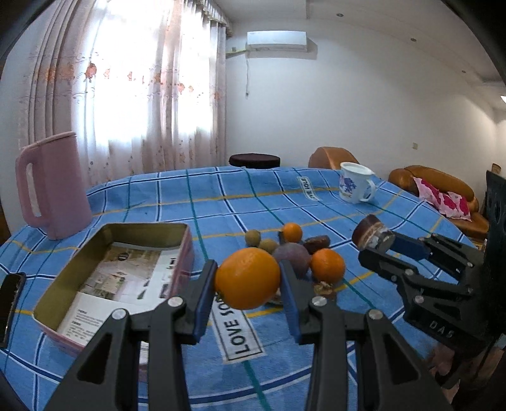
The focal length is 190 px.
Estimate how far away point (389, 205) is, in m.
0.423
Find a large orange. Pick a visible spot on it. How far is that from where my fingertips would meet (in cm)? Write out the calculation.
Where the fingertips would meet: at (246, 266), depth ~ 13.1 cm
Large orange: at (248, 277), depth ~ 9.5 cm
Forward = object depth - fingertip depth = 9.5 - 13.1 = -3.6 cm
Right of the fingertips ~ 0.1 cm
Down from the fingertips ~ -0.4 cm
Total distance = sqrt(forward**2 + right**2 + down**2) = sqrt((-3.6)**2 + 0.1**2 + (-0.4)**2) = 3.6 cm
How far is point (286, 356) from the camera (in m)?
0.134
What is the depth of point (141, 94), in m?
1.025
